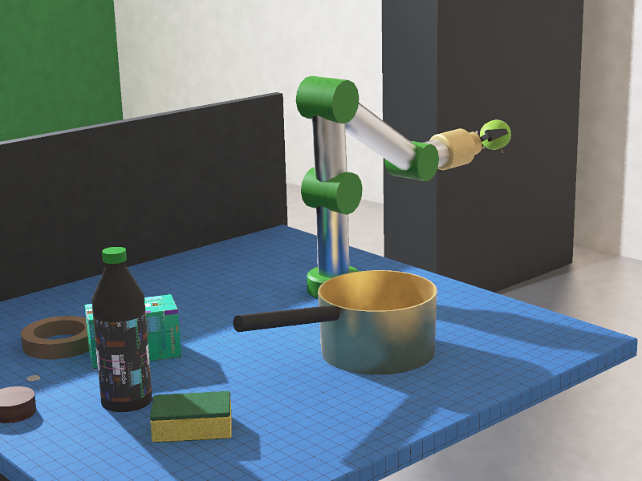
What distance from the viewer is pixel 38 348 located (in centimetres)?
167.2

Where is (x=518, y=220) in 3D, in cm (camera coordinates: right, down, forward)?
(63.6, -6.6, 369.3)

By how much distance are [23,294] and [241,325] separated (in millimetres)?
609

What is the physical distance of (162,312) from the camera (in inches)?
64.54

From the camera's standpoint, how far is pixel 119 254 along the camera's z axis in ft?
4.783

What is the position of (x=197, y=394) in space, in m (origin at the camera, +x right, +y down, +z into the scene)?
(-0.157, 0.196, 1.464)

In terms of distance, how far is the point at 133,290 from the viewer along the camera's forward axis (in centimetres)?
147.1

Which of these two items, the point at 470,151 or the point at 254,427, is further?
the point at 470,151

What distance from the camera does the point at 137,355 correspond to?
1.488 metres

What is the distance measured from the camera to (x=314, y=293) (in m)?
1.879

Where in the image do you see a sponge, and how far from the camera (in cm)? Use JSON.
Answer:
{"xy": [191, 417], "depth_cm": 140.9}

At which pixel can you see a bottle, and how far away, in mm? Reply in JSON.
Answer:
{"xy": [121, 337], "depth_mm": 1470}

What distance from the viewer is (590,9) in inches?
151.95

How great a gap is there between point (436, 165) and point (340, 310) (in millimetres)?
598

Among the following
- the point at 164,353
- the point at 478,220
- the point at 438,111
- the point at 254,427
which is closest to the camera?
the point at 254,427

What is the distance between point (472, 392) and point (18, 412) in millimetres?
593

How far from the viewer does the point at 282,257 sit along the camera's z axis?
2.088 metres

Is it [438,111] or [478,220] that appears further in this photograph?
[478,220]

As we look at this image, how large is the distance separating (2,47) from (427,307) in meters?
4.052
